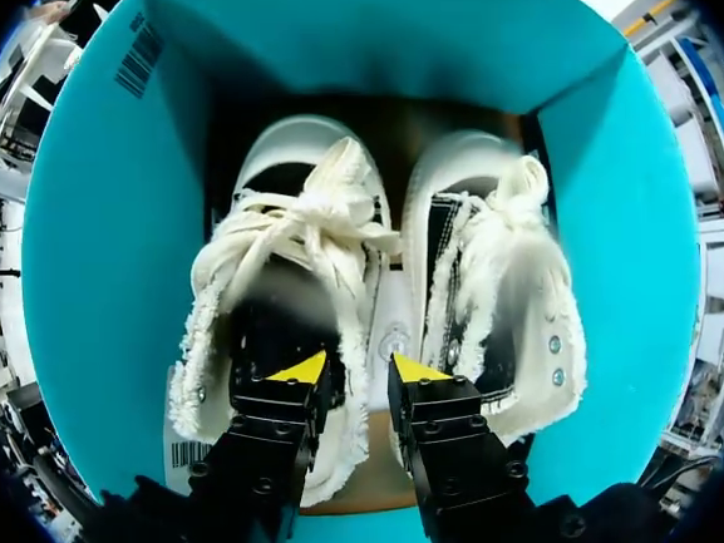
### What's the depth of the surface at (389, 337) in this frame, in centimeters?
Roughly 19.0 centimeters.

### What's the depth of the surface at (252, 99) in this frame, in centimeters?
Roughly 16.4 centimeters.

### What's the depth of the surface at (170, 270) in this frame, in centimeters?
Roughly 10.4 centimeters.

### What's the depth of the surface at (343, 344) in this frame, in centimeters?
Roughly 9.4 centimeters.

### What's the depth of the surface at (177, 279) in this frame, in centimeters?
Roughly 11.0 centimeters.

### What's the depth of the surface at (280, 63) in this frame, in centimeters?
Roughly 12.8 centimeters.

